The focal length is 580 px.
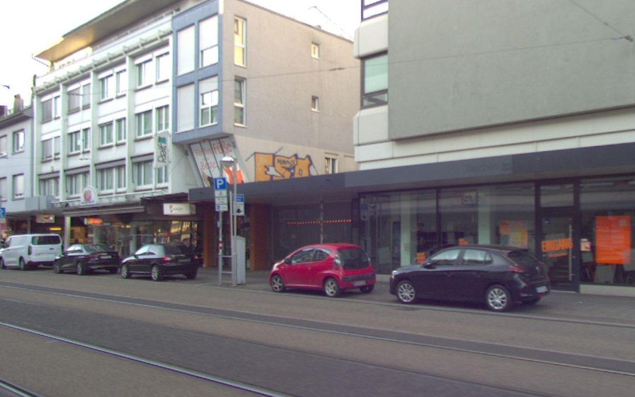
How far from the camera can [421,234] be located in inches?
896

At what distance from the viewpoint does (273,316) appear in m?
12.1

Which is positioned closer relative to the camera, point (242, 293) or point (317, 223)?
point (242, 293)

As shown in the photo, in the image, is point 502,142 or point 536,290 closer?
point 536,290

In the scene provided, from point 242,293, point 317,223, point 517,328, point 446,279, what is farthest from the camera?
point 317,223

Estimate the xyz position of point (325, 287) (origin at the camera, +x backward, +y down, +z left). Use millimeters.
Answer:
(-16417, 2463, -257)

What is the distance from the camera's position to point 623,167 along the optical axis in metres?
13.8

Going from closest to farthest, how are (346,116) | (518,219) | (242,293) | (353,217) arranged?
(518,219)
(242,293)
(353,217)
(346,116)

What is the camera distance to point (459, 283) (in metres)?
13.2

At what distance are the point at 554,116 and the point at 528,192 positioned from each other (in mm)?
4495

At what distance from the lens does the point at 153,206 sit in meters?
30.1

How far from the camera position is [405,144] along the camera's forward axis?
2001 cm

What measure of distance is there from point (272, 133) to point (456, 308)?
1781 cm

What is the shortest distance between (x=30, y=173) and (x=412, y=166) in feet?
111

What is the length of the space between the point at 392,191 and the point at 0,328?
1337cm

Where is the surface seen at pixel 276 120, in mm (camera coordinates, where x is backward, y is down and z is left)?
(-29625, -3766, 1976)

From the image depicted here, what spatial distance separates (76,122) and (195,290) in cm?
2424

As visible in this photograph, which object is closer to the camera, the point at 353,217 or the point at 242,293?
the point at 242,293

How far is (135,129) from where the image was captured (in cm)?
3400

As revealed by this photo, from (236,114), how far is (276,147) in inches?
102

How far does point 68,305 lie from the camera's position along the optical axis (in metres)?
13.2

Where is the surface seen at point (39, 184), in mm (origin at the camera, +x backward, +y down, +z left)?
(-43331, -932, 19805)

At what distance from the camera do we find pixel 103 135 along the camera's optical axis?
36720mm
